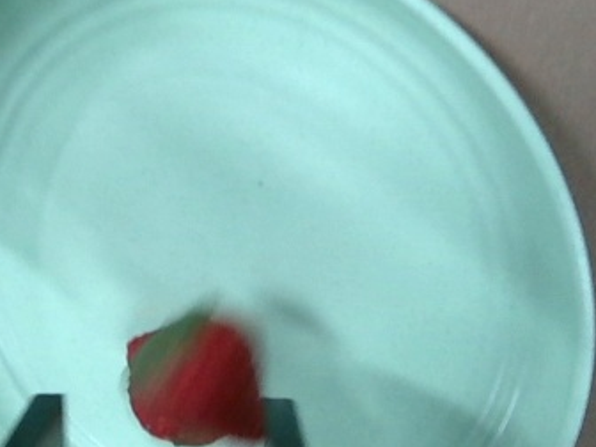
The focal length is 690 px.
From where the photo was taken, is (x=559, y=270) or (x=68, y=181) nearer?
(x=559, y=270)

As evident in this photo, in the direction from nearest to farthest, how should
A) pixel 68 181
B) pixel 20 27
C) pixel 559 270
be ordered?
pixel 559 270, pixel 20 27, pixel 68 181

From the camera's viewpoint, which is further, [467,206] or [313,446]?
[313,446]

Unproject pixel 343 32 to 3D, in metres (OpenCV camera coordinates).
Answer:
(0.011, -0.046, 0.168)

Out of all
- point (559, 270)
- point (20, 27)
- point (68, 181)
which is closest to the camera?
point (559, 270)

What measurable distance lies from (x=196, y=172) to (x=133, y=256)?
0.115 ft

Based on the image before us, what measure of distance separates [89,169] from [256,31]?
0.222 feet

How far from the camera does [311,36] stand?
0.173 meters

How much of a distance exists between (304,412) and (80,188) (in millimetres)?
96

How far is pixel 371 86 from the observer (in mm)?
173

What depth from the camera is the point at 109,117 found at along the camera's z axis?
0.644ft

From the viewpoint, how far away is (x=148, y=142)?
0.195 metres

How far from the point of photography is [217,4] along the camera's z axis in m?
0.174

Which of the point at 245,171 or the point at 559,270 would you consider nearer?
the point at 559,270

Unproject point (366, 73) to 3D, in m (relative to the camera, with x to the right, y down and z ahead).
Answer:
(0.016, -0.037, 0.172)

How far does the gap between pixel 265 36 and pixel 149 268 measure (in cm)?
7.9

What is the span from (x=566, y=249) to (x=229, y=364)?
8.8 cm

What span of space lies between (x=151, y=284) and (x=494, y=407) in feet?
0.332

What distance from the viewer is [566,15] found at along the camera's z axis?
0.163 metres

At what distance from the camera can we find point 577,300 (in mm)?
155

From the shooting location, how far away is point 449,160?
172 millimetres

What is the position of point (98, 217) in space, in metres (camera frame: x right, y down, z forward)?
(-0.062, -0.002, 0.207)

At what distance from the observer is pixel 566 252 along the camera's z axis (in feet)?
0.505
